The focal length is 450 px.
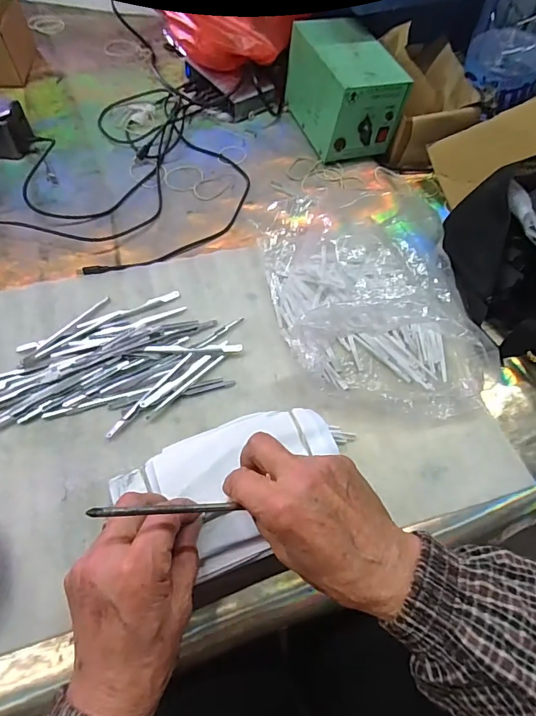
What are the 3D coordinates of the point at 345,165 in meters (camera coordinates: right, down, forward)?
(0.104, -0.255, 0.596)

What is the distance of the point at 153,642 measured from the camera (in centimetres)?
23.7

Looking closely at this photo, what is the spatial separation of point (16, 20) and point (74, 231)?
0.41 meters

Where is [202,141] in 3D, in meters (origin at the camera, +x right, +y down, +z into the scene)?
(-0.088, -0.293, 0.610)

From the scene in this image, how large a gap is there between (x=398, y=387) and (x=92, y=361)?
0.28m

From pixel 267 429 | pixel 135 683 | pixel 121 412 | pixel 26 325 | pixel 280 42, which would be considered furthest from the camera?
pixel 280 42

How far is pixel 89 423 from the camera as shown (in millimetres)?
389

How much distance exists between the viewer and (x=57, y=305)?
451 millimetres

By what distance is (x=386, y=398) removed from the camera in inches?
16.00

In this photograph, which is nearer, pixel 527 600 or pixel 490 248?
pixel 527 600

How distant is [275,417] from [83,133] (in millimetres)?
511

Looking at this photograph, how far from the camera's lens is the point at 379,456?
391 mm

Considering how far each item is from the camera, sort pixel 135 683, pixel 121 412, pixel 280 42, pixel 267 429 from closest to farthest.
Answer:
pixel 135 683 < pixel 267 429 < pixel 121 412 < pixel 280 42

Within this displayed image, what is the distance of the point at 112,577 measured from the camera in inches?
9.29

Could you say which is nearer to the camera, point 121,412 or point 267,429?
point 267,429

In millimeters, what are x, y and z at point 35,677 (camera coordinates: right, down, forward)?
(-158, 217, 305)

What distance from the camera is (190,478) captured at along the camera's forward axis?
32.8 cm

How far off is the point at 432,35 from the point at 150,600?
77.2 cm

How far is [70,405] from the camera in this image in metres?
0.39

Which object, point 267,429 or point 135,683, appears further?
point 267,429

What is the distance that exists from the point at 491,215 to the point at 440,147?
0.479 ft

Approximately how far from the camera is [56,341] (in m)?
0.42

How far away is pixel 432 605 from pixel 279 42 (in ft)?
2.18
